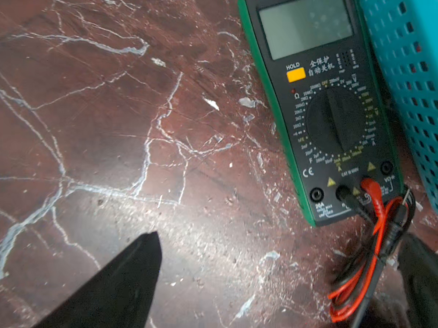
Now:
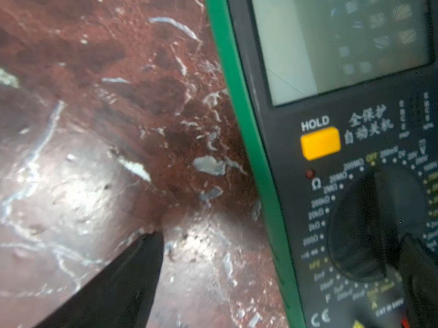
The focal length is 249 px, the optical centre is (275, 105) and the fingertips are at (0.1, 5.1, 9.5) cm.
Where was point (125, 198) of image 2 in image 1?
[208, 118]
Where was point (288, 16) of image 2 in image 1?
[276, 21]
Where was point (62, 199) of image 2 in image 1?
[180, 118]
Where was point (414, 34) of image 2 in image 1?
[342, 22]
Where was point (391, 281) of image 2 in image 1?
[347, 155]
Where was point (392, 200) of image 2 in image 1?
[340, 107]
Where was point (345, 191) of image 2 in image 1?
[312, 100]
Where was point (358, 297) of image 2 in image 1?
[328, 162]
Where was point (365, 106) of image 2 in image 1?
[317, 57]
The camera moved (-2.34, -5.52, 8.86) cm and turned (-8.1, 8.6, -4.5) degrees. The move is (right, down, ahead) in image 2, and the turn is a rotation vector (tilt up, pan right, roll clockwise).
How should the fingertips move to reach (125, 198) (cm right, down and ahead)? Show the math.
Match in image 1: (208, 118)
Lens distortion: small
With the camera's turn undone = (208, 118) rotated by (8.1, -8.6, 4.5) degrees = (166, 75)
Shift in y = 75 - 198 = -123 px
Pixels from centre = 75 - 105 = -30 px
Depth = (focal length × move down - pixels from centre × move ahead) / shift = (249 × (-5.52) - (-30) × 8.86) / (-123) = (-1374.48 - (-265.8)) / (-123) = -1108.68 / (-123) = 9.0 cm
Right of the camera ≈ -5.4 cm
Down from the camera ≈ 3.1 cm
From the fingertips = (right, down, depth) - fingertips = (-5.4, 3.1, 9.0) - (0.1, 5.1, 9.5) = (-5.5, -2.0, -0.5) cm
Between the fingers? no
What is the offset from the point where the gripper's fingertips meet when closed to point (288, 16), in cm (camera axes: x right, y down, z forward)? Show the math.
Match in image 1: (276, 21)
Lens distortion: small
With the camera's turn undone = (276, 21) rotated by (8.1, -8.6, 4.5) degrees = (246, -23)
Shift in x = 246 - 288 = -42 px
Pixels from centre = 246 - 275 = -29 px
Depth = (focal length × move right - pixels from centre × move ahead) / shift = (249 × (-2.34) - (-29) × 8.86) / (-42) = (-582.66 - (-256.94)) / (-42) = -325.72 / (-42) = 7.8 cm
Right of the camera ≈ 0.4 cm
Down from the camera ≈ -2.6 cm
From the fingertips = (right, down, depth) - fingertips = (0.4, -2.6, 7.8) - (0.1, 5.1, 9.5) = (0.3, -7.7, -1.7) cm
Between the fingers? no
